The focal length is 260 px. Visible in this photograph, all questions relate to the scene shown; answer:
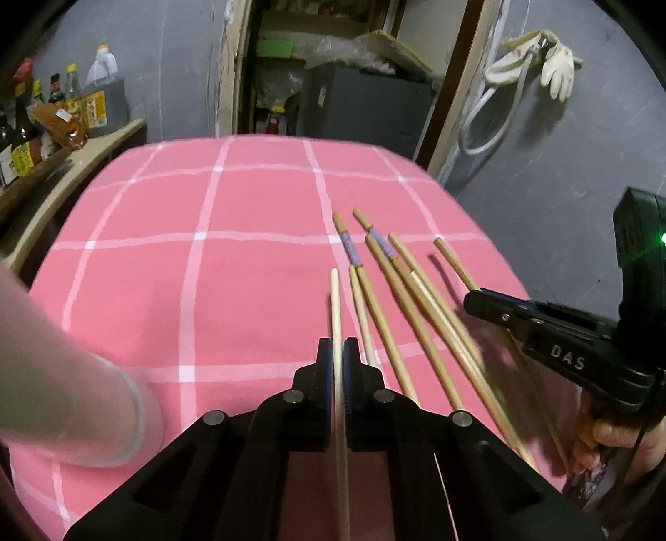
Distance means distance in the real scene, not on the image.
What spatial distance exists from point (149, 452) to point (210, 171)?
249 millimetres

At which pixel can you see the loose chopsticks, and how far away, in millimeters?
(404, 301), 174 millimeters

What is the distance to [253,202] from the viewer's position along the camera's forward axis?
0.21 metres

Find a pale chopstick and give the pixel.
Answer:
[335, 316]

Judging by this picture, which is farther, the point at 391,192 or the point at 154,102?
the point at 154,102

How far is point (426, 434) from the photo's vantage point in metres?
0.06

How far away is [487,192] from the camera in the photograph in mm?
732

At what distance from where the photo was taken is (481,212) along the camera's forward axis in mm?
774

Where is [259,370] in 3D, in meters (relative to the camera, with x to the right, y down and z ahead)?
(-0.041, 0.048, 0.128)

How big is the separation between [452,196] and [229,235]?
3.041ft

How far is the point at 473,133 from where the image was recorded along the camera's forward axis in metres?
0.67

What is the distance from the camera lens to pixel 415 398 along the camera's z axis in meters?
0.13

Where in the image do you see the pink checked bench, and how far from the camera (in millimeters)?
(233,266), 164 millimeters

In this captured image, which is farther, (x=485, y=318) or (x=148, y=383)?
(x=485, y=318)

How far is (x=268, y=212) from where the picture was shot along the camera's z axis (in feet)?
0.67

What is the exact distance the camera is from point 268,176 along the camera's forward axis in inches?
9.36

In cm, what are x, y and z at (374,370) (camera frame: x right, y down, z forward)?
(1.6, 3.5, 9.5)

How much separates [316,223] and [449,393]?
0.17 m

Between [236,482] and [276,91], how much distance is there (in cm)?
192.7

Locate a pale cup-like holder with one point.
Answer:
(83, 382)

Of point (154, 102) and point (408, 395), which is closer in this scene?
point (408, 395)
